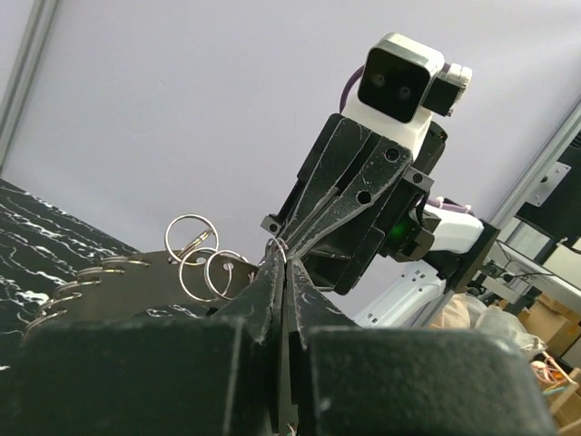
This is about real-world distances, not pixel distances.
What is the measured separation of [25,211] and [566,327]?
4778mm

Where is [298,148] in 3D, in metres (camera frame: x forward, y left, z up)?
(0.758, -0.014, 0.156)

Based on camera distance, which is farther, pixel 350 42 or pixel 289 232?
pixel 350 42

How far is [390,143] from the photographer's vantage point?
0.207 meters

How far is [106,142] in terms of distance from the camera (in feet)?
2.511

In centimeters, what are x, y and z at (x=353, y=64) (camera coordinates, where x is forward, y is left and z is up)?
(71.3, -12.5, 31.8)

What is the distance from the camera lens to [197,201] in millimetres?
791

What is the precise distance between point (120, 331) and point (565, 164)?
1.065m

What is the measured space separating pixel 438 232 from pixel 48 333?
17.40 inches

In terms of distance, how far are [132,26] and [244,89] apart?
254 mm

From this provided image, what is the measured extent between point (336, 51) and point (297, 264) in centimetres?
68.9

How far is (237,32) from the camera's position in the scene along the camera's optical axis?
705 millimetres

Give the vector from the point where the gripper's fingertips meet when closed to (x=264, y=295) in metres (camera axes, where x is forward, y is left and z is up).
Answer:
(-0.053, 0.005, -0.001)

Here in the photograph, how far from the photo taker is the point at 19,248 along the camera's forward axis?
0.581 meters

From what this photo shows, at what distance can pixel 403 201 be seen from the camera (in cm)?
22.9

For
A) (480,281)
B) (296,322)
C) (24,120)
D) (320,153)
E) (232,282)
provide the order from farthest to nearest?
(480,281), (24,120), (320,153), (232,282), (296,322)

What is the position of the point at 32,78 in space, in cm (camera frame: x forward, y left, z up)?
(73.3, 54.4, 29.9)

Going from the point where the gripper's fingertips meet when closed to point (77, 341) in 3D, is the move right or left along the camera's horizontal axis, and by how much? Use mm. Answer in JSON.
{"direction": "left", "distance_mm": 18}

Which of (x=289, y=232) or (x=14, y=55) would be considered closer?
(x=289, y=232)

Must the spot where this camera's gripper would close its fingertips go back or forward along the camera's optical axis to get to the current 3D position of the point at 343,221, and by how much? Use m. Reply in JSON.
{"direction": "forward", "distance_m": 0.044}

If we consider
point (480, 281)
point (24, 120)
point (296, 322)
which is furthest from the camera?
point (480, 281)

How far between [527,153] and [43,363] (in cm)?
90.6

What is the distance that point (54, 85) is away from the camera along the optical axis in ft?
2.424

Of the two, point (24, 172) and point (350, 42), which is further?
point (24, 172)

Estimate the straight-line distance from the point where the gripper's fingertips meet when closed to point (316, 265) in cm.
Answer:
7.4

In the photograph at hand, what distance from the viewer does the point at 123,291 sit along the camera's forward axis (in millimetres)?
155

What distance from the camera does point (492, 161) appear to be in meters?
0.756
